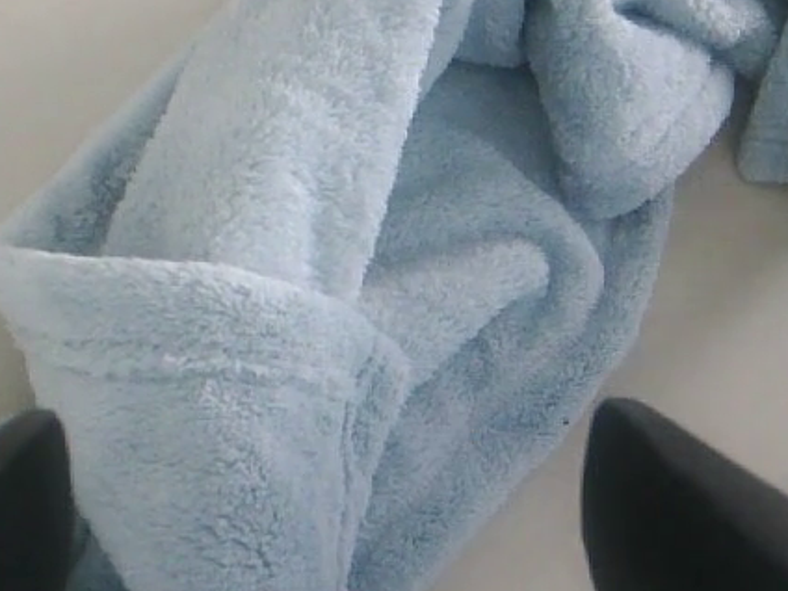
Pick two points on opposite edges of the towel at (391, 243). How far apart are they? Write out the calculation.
True span ~ 15.9 cm
Edges: (198, 37), (565, 429)
Apparent span = sqrt((565 - 198)**2 + (429 - 37)**2) = 537 px
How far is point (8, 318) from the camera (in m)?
0.21
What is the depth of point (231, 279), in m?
0.19
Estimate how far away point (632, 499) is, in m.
0.10
